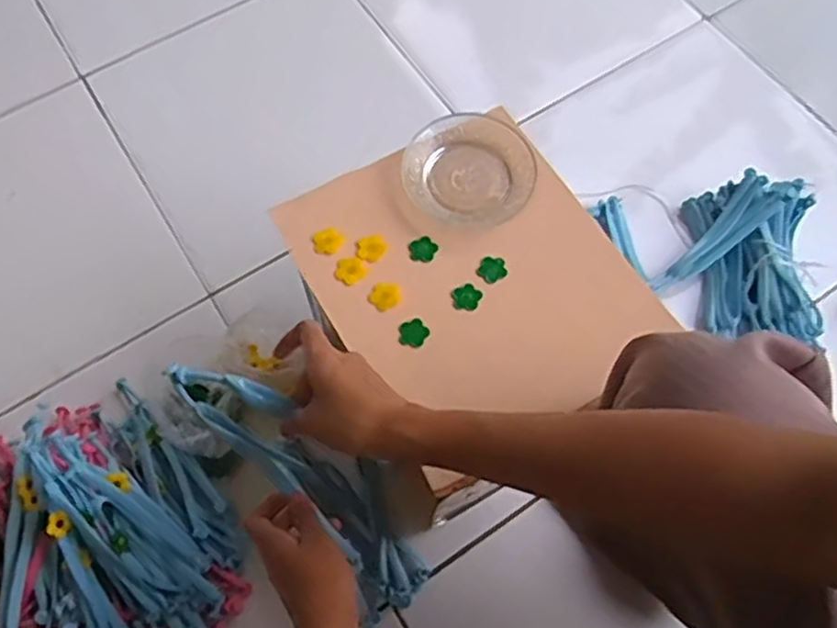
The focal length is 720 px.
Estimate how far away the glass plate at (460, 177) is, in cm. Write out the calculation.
Edges: (400, 170), (537, 170)
True size ≈ 12.0 cm
Size in pixels = 537 - 400 = 137 px
Distance from the camera = focal length * true size / size in pixels = 720 * 12.0 / 137 = 63.1 cm
